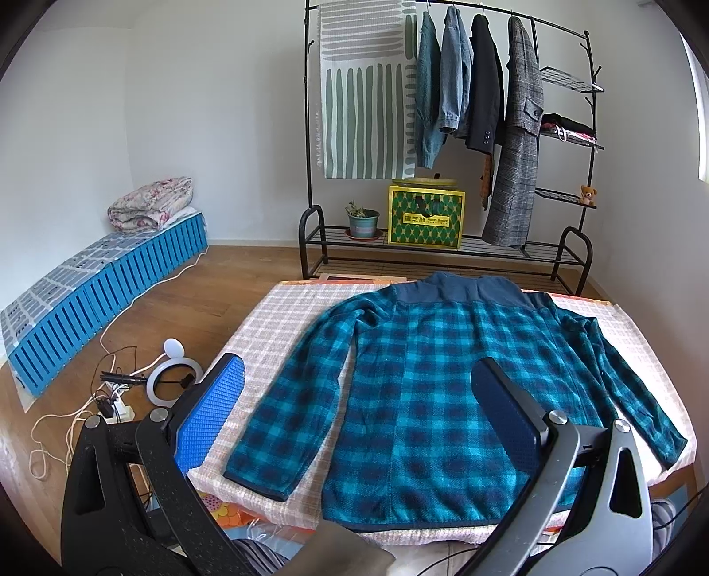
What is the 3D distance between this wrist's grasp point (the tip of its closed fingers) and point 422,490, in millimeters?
288

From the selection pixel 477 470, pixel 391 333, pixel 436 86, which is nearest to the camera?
pixel 477 470

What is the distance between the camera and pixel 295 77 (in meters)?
1.255

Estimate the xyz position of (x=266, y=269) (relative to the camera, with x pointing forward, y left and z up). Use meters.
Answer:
(1.569, 0.534, 0.076)

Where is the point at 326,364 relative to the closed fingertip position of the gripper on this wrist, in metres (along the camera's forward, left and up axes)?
(0.345, 0.054, -0.112)

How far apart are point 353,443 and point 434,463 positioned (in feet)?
0.400

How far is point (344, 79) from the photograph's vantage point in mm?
964

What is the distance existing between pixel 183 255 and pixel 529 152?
6.998 ft

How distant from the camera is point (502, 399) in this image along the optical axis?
8.1 centimetres

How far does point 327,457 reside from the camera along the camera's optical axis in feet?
1.130

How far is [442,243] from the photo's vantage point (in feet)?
3.847

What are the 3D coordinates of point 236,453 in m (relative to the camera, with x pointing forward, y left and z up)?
(0.336, 0.187, -0.268)

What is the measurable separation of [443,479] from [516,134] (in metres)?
1.074

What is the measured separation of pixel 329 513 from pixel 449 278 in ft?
2.139

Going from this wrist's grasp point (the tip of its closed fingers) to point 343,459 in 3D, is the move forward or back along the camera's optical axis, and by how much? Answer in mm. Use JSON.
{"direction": "forward", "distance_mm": 196}

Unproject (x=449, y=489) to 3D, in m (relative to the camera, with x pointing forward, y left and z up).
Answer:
(0.266, -0.121, -0.270)

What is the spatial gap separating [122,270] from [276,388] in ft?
4.671

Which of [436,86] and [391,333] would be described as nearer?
[391,333]

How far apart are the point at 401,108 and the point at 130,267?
1685 mm

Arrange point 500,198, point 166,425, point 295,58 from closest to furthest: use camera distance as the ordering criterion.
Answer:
point 166,425, point 500,198, point 295,58

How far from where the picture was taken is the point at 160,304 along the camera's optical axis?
1231 millimetres

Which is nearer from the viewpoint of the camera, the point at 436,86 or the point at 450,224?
the point at 436,86

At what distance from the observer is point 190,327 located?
1.077m

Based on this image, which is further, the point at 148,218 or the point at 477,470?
the point at 148,218

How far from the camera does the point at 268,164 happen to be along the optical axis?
155.8 cm

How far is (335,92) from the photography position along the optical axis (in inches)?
39.47

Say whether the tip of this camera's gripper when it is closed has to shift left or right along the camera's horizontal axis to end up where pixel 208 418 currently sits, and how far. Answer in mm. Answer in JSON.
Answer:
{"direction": "left", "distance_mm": 51}
